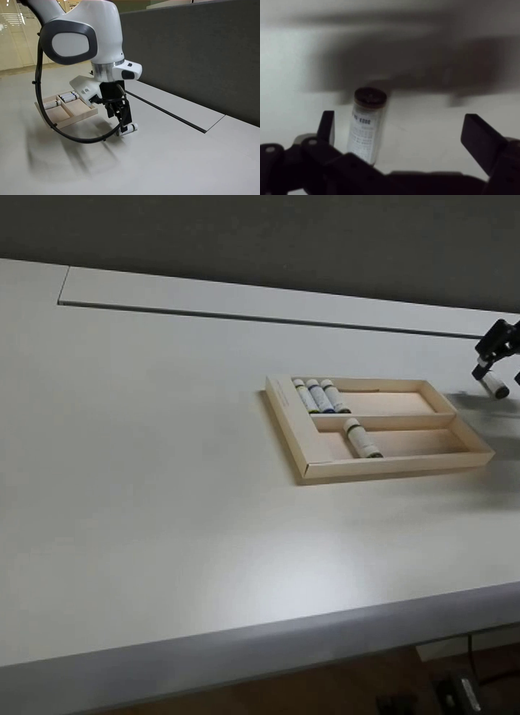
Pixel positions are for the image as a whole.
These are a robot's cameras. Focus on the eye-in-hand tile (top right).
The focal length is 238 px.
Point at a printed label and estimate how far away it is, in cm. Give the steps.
Location: (361, 137)
Edge pixels: (349, 133), (376, 137)
Size in pixels = sqrt((376 - 349)**2 + (137 - 133)**2) = 27 px
Actual size ~ 2.1 cm
Distance = focal length * actual size / size in pixels = 238 * 2.1 / 27 = 18.5 cm
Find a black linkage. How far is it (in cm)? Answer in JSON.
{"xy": [356, 173], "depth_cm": 8.7}
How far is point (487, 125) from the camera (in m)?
0.138
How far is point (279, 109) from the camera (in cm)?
18.9
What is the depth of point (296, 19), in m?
0.161
